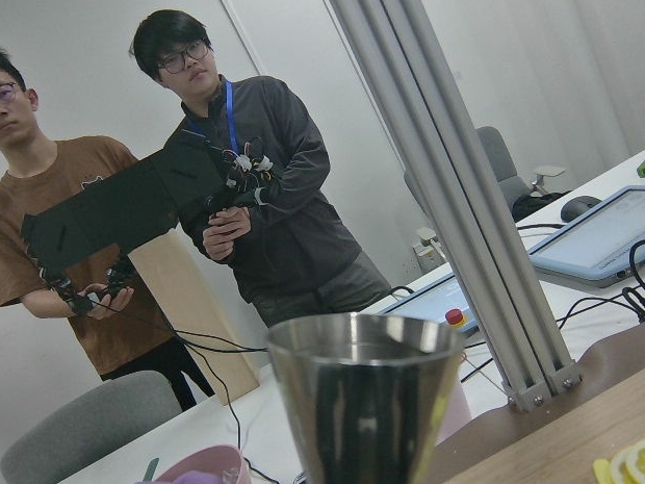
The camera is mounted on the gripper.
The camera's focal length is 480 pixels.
**Question:** Is the camera closer to pixel 84,120 than to pixel 21,102?
A) Yes
B) No
**Answer:** B

**Question:** Is the camera closer to pixel 212,253 than to pixel 17,335?
A) No
B) Yes
**Answer:** B

**Question:** Is the camera closer to pixel 118,131 than to pixel 242,117?
A) Yes
B) No
**Answer:** B

**Question:** Estimate the camera's range to pixel 484,31.
A) 1.5 m
B) 1.0 m
C) 2.4 m
**Answer:** C

**Question:** Roughly how far is pixel 84,120 from pixel 484,31 in the actual scene?
A) 3.8 m
B) 7.3 m
C) 1.9 m
D) 1.0 m
**Answer:** C

**Question:** Straight-line distance, pixel 212,253 to pixel 17,335?
A) 1.6 m
B) 0.9 m
**Answer:** A

